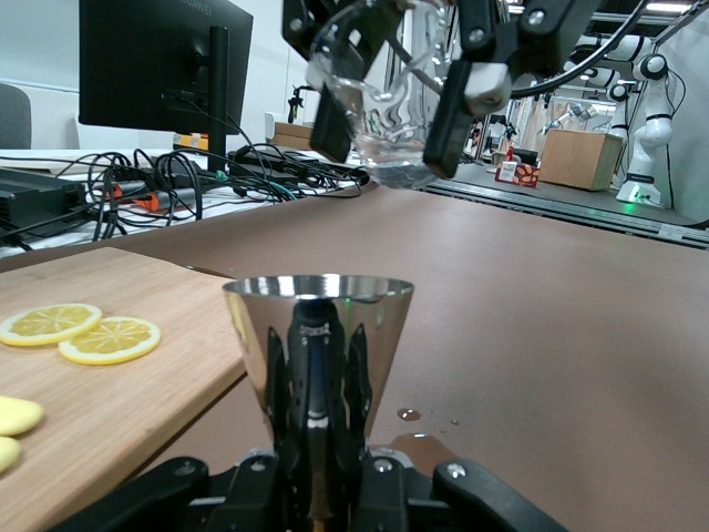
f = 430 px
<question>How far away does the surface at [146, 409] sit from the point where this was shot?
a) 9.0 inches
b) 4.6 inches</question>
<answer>a</answer>
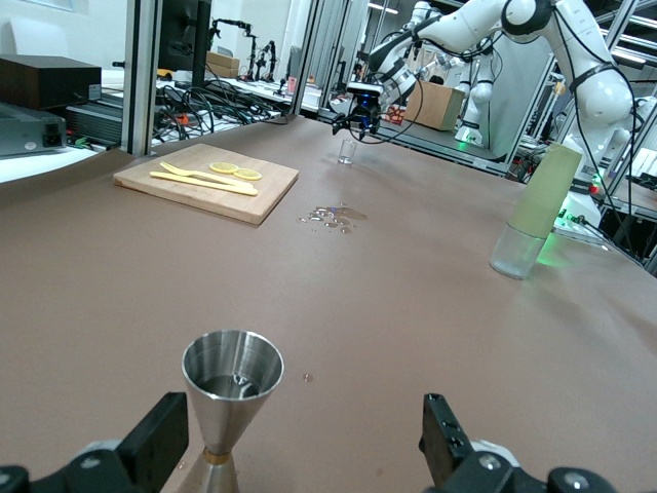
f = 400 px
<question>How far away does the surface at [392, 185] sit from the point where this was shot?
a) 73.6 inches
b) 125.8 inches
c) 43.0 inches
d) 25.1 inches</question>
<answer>c</answer>
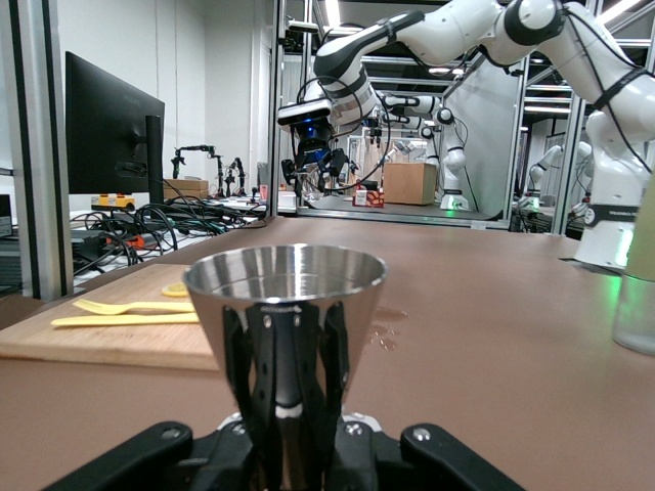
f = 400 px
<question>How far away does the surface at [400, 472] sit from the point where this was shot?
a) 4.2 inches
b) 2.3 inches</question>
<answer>a</answer>
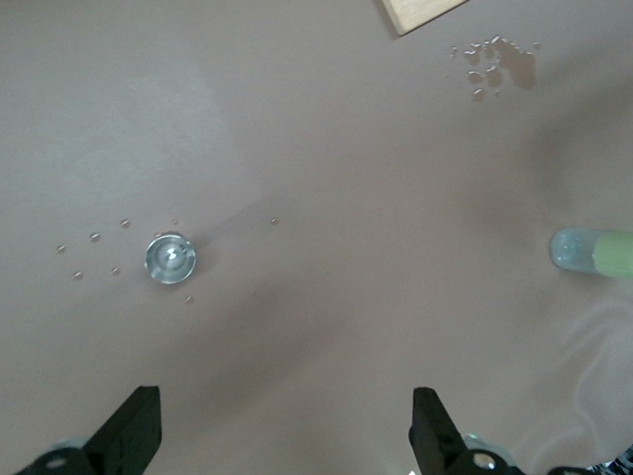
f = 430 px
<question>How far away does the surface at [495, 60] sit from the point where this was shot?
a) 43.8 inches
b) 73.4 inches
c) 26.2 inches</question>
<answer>c</answer>
